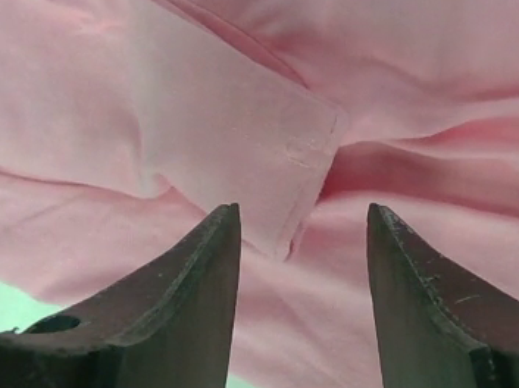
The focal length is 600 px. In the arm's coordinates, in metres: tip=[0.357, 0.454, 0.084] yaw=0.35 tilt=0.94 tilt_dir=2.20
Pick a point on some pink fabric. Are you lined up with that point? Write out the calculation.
Pink fabric: at (481, 18)
Where the gripper would land if it went straight down: (363, 201)
Gap right in the picture ≈ 0.042 m
Gap up in the picture ≈ 0.060 m
Picture right, in the arm's axes = (cos(yaw), sin(yaw)) = (cos(0.35), sin(0.35)) = (0.939, 0.343)
Picture up, in the arm's axes = (-sin(yaw), cos(yaw)) = (-0.343, 0.939)
Move = gap right * picture right + gap up * picture up = 0.042 * (0.939, 0.343) + 0.060 * (-0.343, 0.939) = (0.019, 0.071) m
Goal = tip + move = (0.357, 0.454) + (0.019, 0.071) = (0.376, 0.525) m
Length of the move = sqrt(0.019^2 + 0.071^2) = 0.073 m
Lined up (within 0.02 m)? 0.073 >= 0.02, so no
